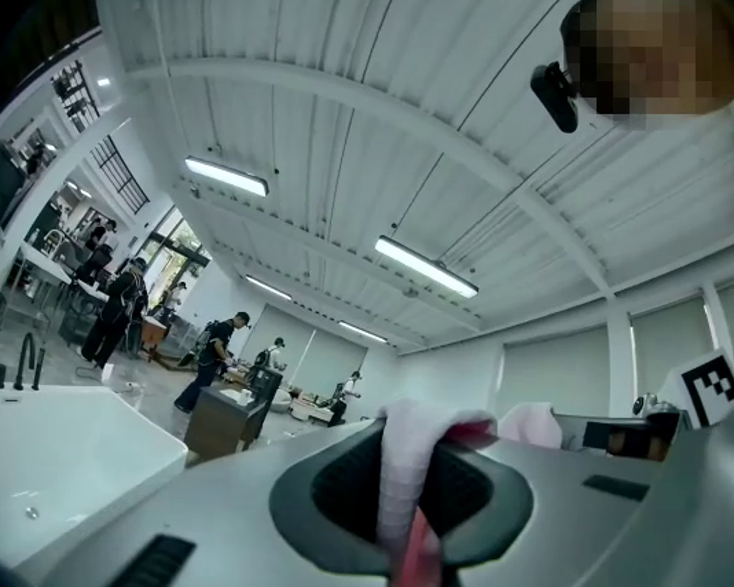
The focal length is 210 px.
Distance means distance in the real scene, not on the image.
Q1. I'm wondering how far point column 282, row 176 is from point column 440, row 393.
A1. Roughly 418 cm.

Q2. At what distance from the camera does point column 440, row 393 appear?
A2. Roughly 349 cm.

Q3. Guess how far point column 265, row 138 is from the lens.
A3. Roughly 178 cm.

Q4. Identify whichever of point column 271, row 263 and point column 282, row 176 lies farther from the camera.
A4. Point column 271, row 263.

Q5. From the camera, how far is point column 327, row 374?
A5. Roughly 466 cm.

Q6. Checking: how far is point column 267, row 380 from my camera right now?
A6. Roughly 269 cm.

Q7. What's the camera depth reading for point column 216, row 204?
A7. Roughly 271 cm.

Q8. Checking: how far is point column 327, row 374 from point column 271, row 263?
A8. Roughly 276 cm.

